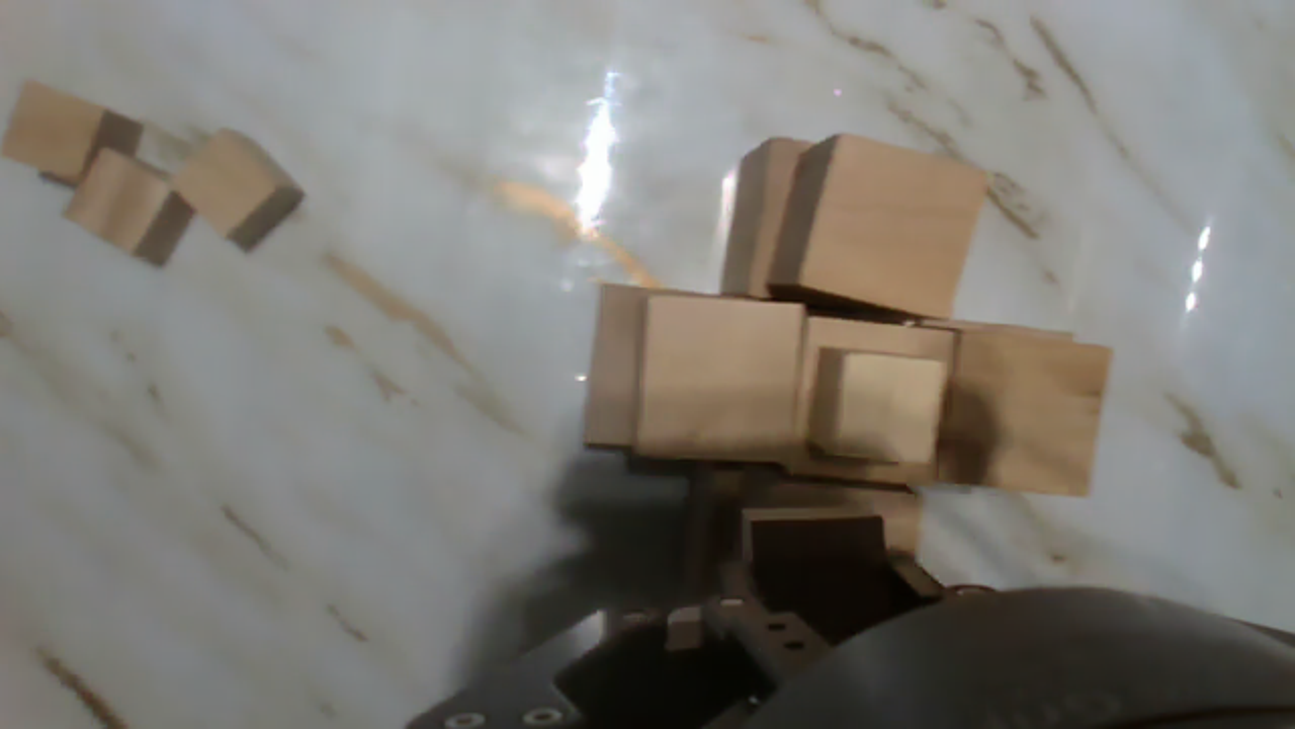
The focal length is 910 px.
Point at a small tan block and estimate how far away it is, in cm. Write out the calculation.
Pixel: (65, 128)
Endpoints: (56, 178), (85, 103)
Span in pixels = sqrt((85 - 56)^2 + (178 - 103)^2) = 80 px
True span ≈ 3.0 cm
Distance = focal length * true span / span in pixels = 910 * 3.0 / 80 = 34.1 cm
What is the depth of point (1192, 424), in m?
0.412
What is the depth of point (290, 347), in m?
0.376
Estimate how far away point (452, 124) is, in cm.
37.5
